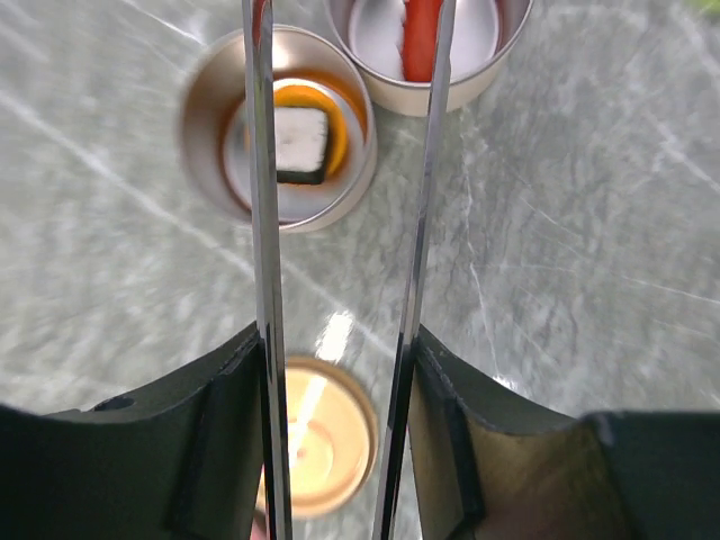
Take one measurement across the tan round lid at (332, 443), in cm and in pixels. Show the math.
True span ≈ 10.0 cm
Edges: (330, 364), (335, 507)
Apparent span = √((335 - 330)² + (507 - 364)²) = 143 px
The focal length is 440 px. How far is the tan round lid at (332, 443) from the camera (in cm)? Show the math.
Distance from the camera = focal length · true span / apparent span = 440 · 10.0 / 143 = 30.8 cm
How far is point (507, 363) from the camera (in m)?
0.304
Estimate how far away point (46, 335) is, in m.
0.338
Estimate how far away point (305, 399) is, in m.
0.307
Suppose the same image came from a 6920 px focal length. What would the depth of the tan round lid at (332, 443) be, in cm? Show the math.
Distance from the camera = focal length · true span / apparent span = 6920 · 10.0 / 143 = 483.9 cm
